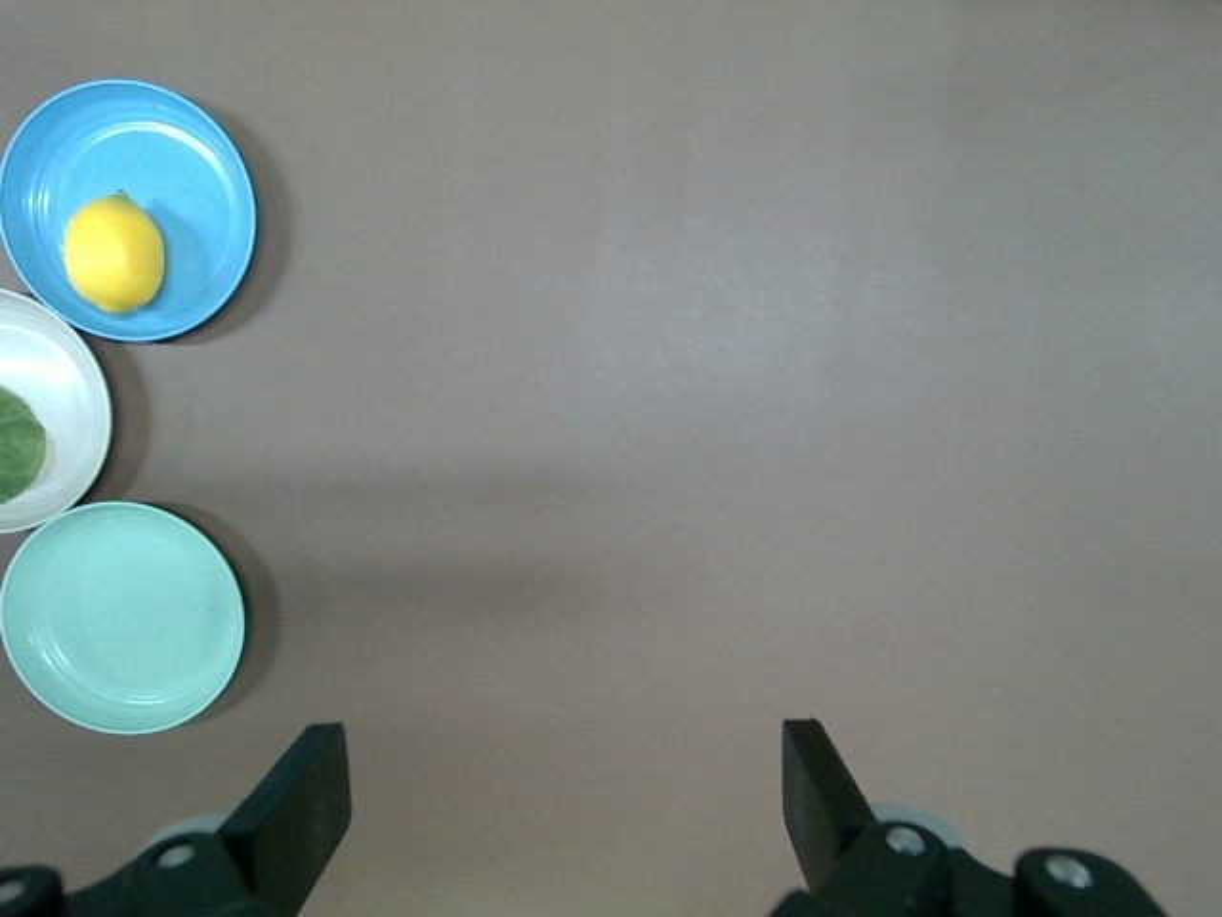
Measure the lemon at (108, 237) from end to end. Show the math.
True size ≈ 8.0 cm
Edges: (95, 199), (132, 307)
Apparent size = √((132 − 95)² + (307 − 199)²) = 114 px
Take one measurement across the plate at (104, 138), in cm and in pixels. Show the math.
True size ≈ 19.9 cm
Edges: (127, 81), (127, 341)
Apparent size = 341 − 81 = 260 px
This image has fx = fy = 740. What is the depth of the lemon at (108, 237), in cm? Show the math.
Distance = focal length × true size ÷ apparent size = 740 × 8.0 ÷ 114 = 51.9 cm
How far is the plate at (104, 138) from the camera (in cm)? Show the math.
Distance = focal length × true size ÷ apparent size = 740 × 19.9 ÷ 260 = 56.6 cm
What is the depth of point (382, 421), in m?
0.618
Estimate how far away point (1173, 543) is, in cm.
64.0
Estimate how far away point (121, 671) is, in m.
0.628
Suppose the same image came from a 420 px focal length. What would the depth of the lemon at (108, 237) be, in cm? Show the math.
Distance = focal length × true size ÷ apparent size = 420 × 8.0 ÷ 114 = 29.5 cm
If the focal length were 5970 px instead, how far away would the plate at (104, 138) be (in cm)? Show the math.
Distance = focal length × true size ÷ apparent size = 5970 × 19.9 ÷ 260 = 456.9 cm
